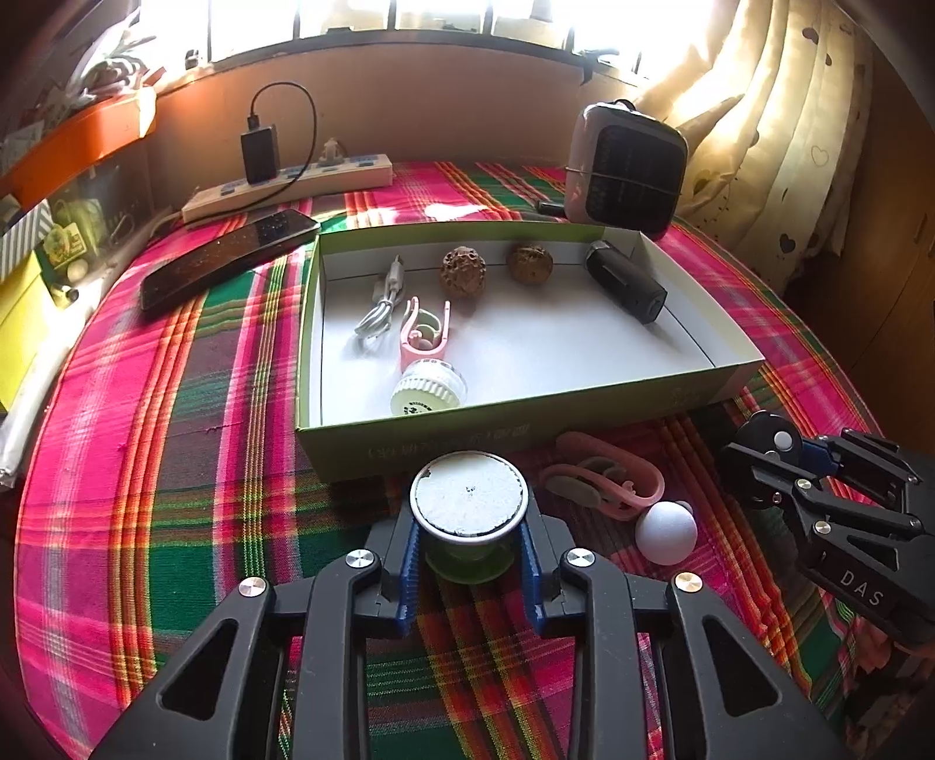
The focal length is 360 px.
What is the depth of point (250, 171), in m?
0.289
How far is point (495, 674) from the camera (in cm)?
9.2
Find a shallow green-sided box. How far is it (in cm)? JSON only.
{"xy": [550, 357], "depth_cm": 18.5}
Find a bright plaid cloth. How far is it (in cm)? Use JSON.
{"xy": [173, 484], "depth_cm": 11.8}
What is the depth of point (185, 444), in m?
0.131
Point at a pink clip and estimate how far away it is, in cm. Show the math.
Pixel: (423, 336)
Endpoints: (401, 332), (447, 337)
Span in pixels = sqrt((447 - 401)^2 + (337 - 332)^2) = 46 px
Physical span: about 2.1 cm
Depth = focal length * physical span / span in pixels = 360 * 2.1 / 46 = 16.4 cm
